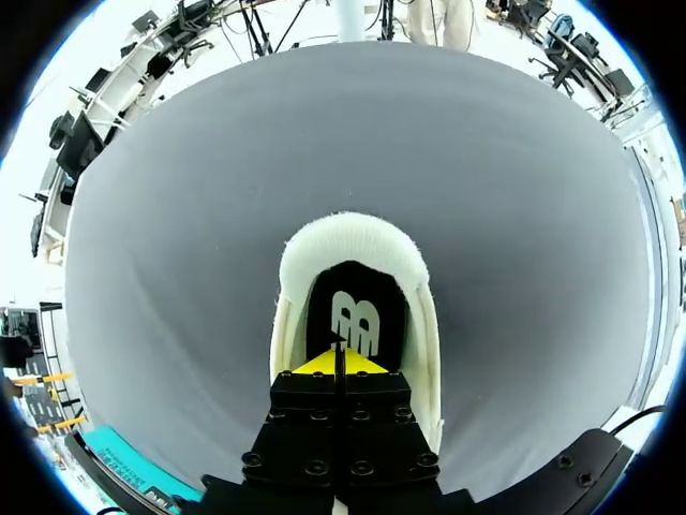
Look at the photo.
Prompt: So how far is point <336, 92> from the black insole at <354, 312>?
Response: 0.228 metres.

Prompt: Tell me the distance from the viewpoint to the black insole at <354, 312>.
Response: 0.129 metres.

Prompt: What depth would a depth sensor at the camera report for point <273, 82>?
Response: 0.212 metres.

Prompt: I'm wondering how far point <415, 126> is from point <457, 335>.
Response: 0.197 metres.

